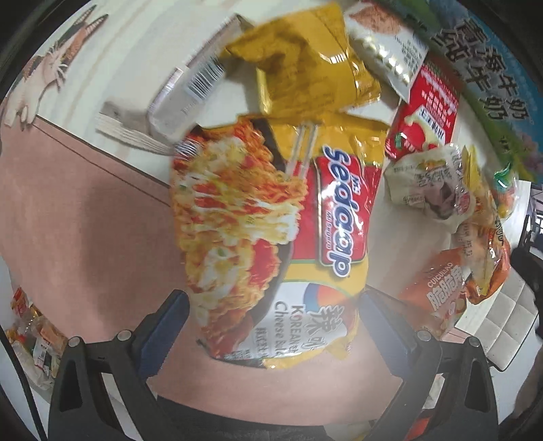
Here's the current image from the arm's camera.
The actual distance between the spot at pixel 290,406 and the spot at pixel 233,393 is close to 8.1 centimetres.
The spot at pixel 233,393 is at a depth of 18.8 centimetres.
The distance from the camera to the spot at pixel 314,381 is 19.4 centimetres.
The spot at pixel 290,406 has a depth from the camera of 20.0 centimetres.
